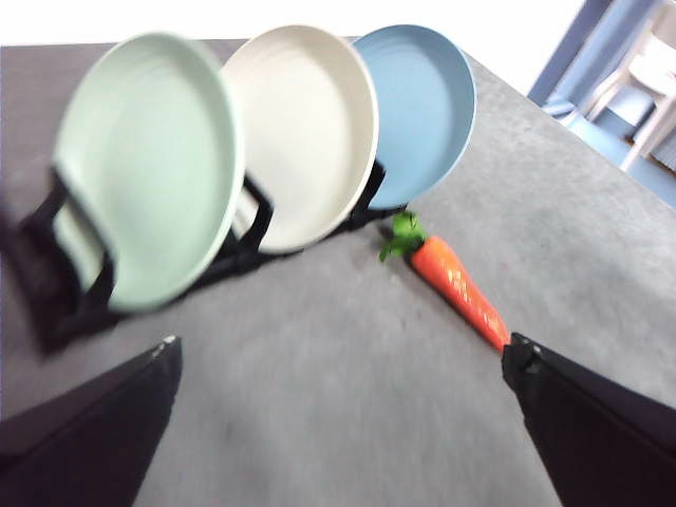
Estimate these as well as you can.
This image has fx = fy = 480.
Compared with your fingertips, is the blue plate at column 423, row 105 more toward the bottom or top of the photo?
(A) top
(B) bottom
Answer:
(A) top
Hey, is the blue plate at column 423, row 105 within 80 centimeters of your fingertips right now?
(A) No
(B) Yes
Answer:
(B) Yes
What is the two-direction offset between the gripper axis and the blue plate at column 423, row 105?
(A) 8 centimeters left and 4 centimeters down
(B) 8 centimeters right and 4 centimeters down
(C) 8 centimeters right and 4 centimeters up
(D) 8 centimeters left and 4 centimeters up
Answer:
(C) 8 centimeters right and 4 centimeters up
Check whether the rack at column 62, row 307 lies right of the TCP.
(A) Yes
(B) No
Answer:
(B) No
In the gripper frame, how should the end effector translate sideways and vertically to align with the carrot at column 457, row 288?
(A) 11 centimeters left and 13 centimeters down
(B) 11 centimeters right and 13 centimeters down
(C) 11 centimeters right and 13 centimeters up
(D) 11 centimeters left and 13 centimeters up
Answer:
(B) 11 centimeters right and 13 centimeters down
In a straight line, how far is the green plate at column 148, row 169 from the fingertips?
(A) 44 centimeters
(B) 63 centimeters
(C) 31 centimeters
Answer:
(C) 31 centimeters
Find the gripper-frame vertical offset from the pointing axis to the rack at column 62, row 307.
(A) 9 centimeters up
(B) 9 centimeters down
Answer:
(B) 9 centimeters down
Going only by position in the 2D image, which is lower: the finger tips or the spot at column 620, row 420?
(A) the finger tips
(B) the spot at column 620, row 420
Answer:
(B) the spot at column 620, row 420
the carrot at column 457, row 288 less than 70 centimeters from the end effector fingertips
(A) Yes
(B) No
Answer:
(A) Yes
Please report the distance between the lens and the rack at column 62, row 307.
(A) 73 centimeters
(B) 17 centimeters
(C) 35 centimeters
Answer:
(C) 35 centimeters
